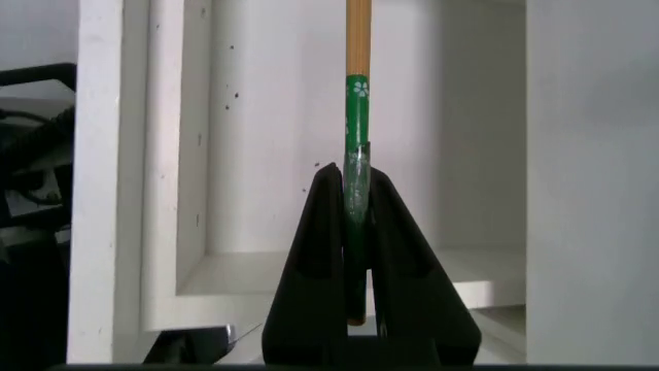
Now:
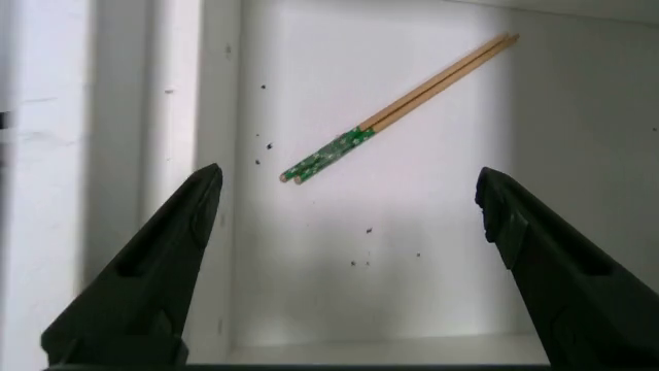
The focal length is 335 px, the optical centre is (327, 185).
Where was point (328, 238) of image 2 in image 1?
[284, 169]
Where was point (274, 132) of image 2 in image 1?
[241, 84]
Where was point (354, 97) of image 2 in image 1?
[305, 58]
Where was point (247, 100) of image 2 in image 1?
[219, 57]
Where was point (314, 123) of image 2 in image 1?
[273, 78]
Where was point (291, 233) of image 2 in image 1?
[255, 164]
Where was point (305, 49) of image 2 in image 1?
[266, 18]
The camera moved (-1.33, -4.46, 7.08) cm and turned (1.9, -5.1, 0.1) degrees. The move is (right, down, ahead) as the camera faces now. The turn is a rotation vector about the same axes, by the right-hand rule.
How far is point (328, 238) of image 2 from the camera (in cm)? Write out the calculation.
In image 1: (284, 169)
Lens distortion: small
Corrected for the turn = (284, 169) rotated by (-1.9, 5.1, -0.1) degrees = (314, 180)
Disparity in y = 180 - 238 = -58 px
Pixels from centre = 180 - 185 = -5 px
Depth = (focal length · move down - pixels from centre · move ahead) / disparity = (335 · (-4.46) - (-5) · 7.08) / (-58) = (-1494.1 - (-35.4)) / (-58) = -1458.7 / (-58) = 25.2 cm
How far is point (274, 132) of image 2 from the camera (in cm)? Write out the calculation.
In image 1: (241, 84)
Lens distortion: small
Corrected for the turn = (241, 84) rotated by (-1.9, 5.1, -0.1) degrees = (273, 98)
Disparity in y = 98 - 132 = -34 px
Pixels from centre = 98 - 185 = -87 px
Depth = (focal length · move down - pixels from centre · move ahead) / disparity = (335 · (-4.46) - (-87) · 7.08) / (-34) = (-1494.1 - (-615.96)) / (-34) = -878.14 / (-34) = 25.8 cm
